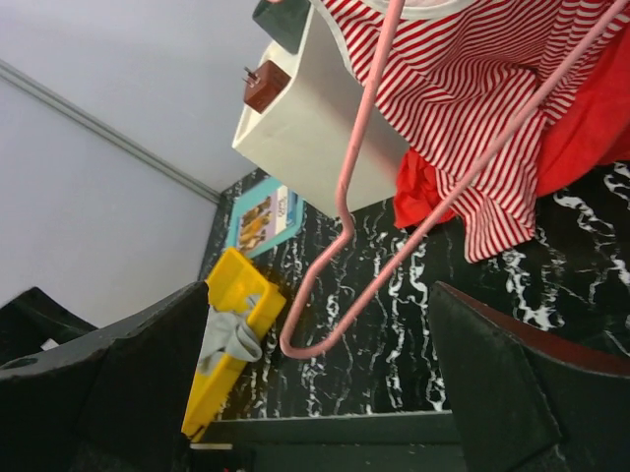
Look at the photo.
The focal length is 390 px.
Work out how far the red cloth located at column 589, row 138 is from the camera's viewpoint. Roughly is fine.
Approx. 42 centimetres
how far left-right is the red cloth located at column 589, row 138 relative to the hand
Roughly is fine.
Right: 30 centimetres
The striped cloth located at column 463, row 69, left of the hand or right of it?
Right
